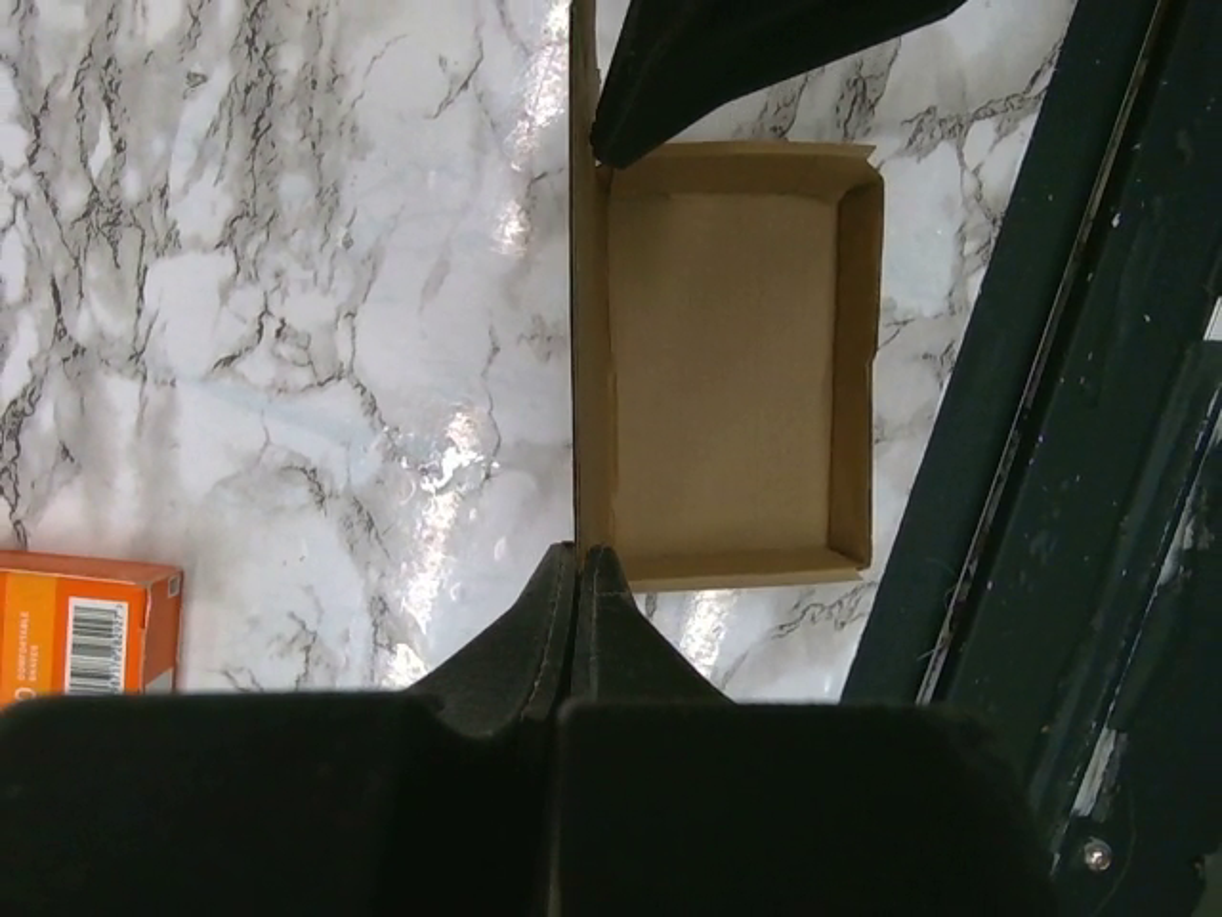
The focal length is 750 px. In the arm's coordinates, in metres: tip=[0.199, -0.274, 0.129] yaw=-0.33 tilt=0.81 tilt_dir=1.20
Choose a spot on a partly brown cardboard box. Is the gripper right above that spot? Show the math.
Partly brown cardboard box: at (728, 258)
Going straight down, the gripper lands at: (587, 499)
Gap right in the image ~ 0.047 m
Gap up in the image ~ 0.081 m
Image right, in the arm's axes = (cos(yaw), sin(yaw)) = (cos(-0.33), sin(-0.33)) = (0.946, -0.324)
Image up, in the arm's axes = (-sin(yaw), cos(yaw)) = (0.324, 0.946)
Move = gap right * image right + gap up * image up = 0.047 * (0.946, -0.324) + 0.081 * (0.324, 0.946) = (0.071, 0.061) m
New position = tip + move = (0.199, -0.274) + (0.071, 0.061) = (0.270, -0.213) m
Length of the move = sqrt(0.071**2 + 0.061**2) = 0.094 m
Lined up (within 0.02 m)? 0.094 >= 0.02, so no
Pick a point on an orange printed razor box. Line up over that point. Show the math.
Orange printed razor box: at (86, 625)
Going straight down, the gripper lands at: (587, 499)
Gap right in the image ~ -0.160 m
Gap up in the image ~ -0.036 m
Image right, in the arm's axes = (cos(yaw), sin(yaw)) = (cos(-0.33), sin(-0.33)) = (0.946, -0.324)
Image up, in the arm's axes = (-sin(yaw), cos(yaw)) = (0.324, 0.946)
Move = gap right * image right + gap up * image up = -0.160 * (0.946, -0.324) + (-0.036) * (0.324, 0.946) = (-0.163, 0.018) m
New position = tip + move = (0.199, -0.274) + (-0.163, 0.018) = (0.036, -0.256) m
Length of the move = sqrt((-0.163)**2 + 0.018**2) = 0.164 m
Lined up to begin with (within 0.02 m)? 0.164 >= 0.02, so no
